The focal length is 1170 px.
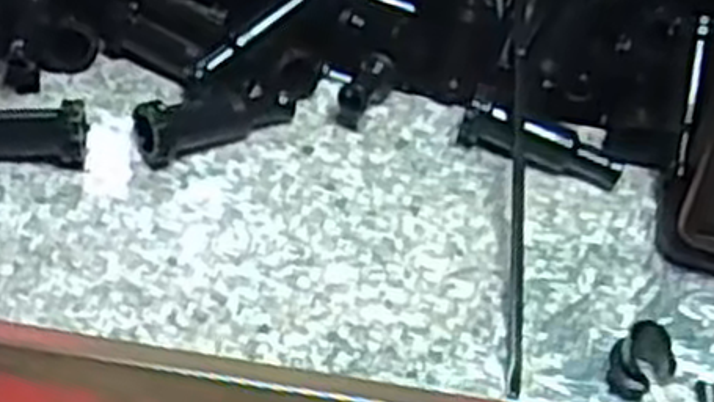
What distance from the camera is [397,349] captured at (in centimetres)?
42.0

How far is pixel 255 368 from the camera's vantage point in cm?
40.4

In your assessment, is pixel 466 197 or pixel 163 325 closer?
pixel 163 325

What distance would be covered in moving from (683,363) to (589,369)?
38 millimetres

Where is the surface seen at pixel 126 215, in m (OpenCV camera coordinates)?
(-0.088, 0.006, 0.441)

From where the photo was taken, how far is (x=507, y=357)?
42.5 cm

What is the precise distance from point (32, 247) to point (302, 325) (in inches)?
4.10

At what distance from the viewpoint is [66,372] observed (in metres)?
0.364

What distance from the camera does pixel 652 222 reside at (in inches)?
19.05

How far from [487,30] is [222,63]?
0.122 metres

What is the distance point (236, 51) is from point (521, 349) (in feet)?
0.541

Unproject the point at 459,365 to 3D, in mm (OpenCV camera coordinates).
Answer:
(36, 58, 420)

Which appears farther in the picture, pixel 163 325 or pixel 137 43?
pixel 137 43

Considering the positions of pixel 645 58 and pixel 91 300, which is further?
pixel 645 58

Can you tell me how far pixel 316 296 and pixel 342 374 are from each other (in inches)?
1.34

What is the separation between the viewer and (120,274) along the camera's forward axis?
16.65 inches

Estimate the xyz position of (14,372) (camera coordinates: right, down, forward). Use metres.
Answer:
(-0.108, 0.054, 0.362)

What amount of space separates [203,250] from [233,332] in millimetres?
39

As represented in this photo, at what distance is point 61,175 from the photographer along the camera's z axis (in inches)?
17.70

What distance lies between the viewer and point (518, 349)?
42.6 cm

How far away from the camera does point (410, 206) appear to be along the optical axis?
469mm
